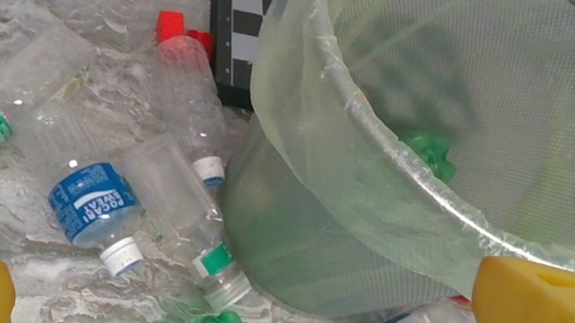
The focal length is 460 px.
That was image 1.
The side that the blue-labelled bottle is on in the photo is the left.
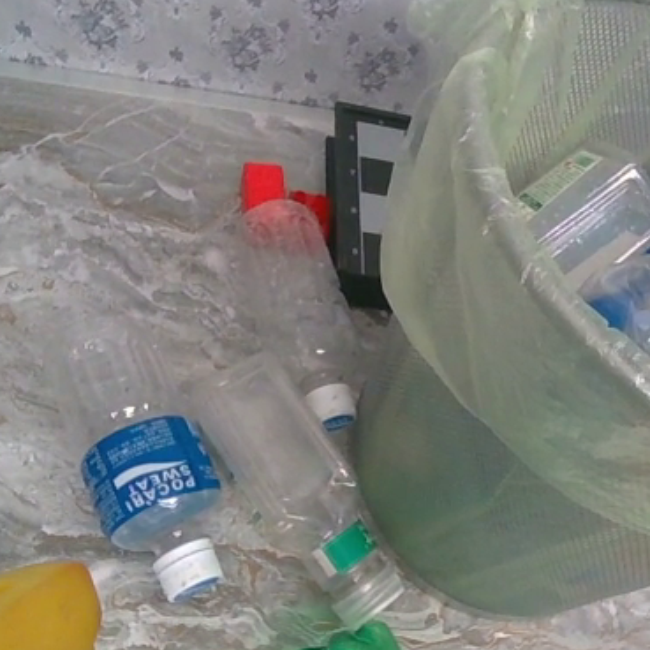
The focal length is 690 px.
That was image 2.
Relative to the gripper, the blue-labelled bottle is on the left.
